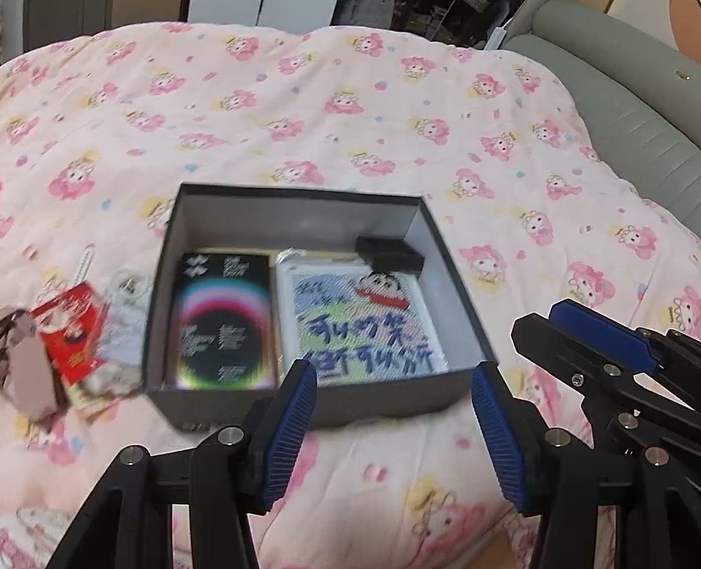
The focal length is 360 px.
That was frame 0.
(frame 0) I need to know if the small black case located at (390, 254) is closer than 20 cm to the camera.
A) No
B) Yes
A
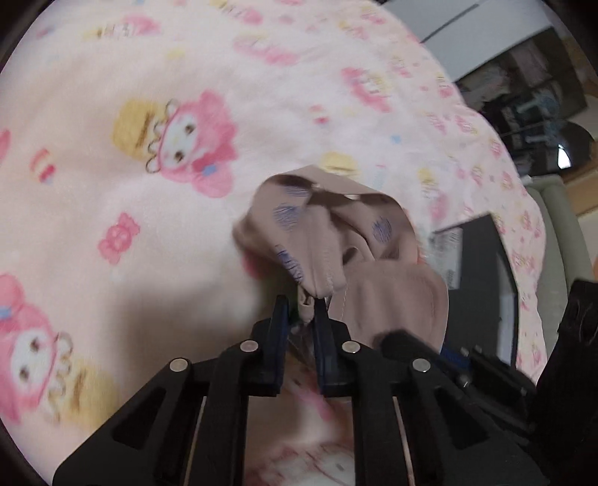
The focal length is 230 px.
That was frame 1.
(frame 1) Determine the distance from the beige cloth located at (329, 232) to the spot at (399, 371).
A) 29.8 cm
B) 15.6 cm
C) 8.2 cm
C
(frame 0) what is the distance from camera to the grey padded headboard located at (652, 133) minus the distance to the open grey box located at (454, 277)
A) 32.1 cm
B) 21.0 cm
B
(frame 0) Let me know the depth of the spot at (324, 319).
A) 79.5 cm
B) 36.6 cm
B
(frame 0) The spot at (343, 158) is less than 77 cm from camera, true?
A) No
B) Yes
B
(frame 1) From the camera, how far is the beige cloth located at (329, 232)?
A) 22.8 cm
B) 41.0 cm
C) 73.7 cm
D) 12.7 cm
D
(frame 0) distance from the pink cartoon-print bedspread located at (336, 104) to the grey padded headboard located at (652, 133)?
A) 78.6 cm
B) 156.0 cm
A
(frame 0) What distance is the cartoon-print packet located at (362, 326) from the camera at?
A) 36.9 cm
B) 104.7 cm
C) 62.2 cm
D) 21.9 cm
A
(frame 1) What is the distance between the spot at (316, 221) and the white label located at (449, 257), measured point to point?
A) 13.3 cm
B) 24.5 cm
B
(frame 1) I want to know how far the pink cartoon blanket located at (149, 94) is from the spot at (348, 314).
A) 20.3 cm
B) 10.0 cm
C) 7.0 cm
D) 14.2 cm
A
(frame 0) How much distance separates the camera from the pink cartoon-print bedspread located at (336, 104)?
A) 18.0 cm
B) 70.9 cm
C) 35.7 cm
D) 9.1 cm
B
